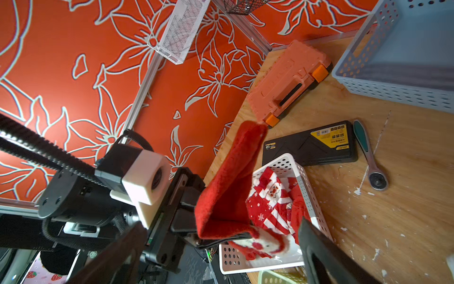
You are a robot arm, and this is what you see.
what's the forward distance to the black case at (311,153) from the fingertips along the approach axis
approximately 29.0 centimeters
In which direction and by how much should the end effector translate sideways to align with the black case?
right by 22.7 centimeters
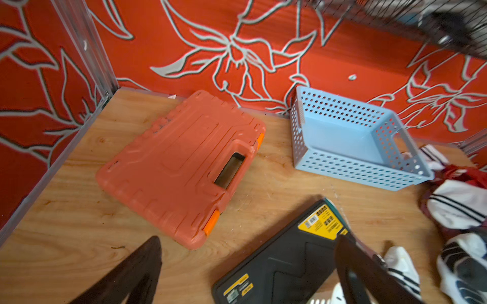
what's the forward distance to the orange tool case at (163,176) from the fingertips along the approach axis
approximately 15.2 centimeters
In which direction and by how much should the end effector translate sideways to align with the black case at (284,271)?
right by 5.8 centimeters
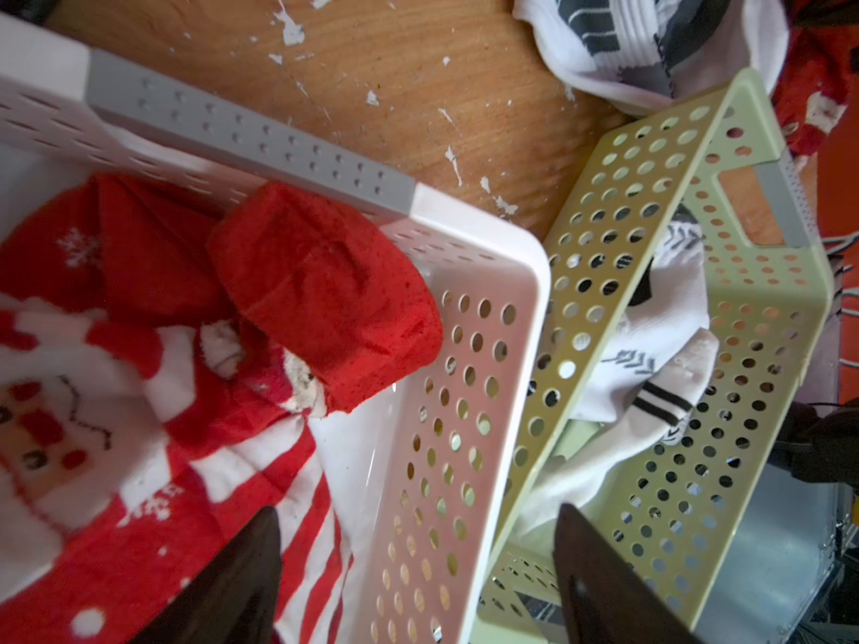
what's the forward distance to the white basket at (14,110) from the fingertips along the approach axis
approximately 4.3 centimeters
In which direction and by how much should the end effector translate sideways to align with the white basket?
left by 10.2 centimeters
